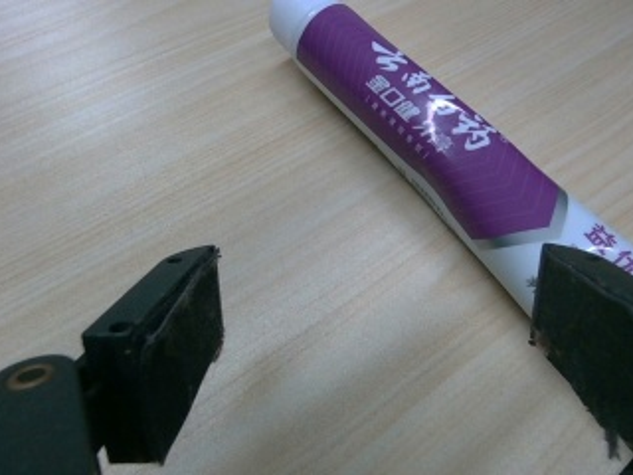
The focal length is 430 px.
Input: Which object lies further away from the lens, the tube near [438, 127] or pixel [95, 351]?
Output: The tube near [438, 127].
